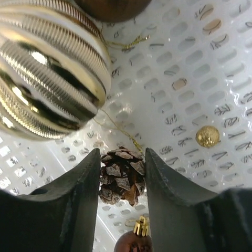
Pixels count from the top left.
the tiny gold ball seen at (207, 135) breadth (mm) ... 15
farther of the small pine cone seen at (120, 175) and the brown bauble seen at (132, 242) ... brown bauble
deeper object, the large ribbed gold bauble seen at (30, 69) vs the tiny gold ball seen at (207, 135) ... tiny gold ball
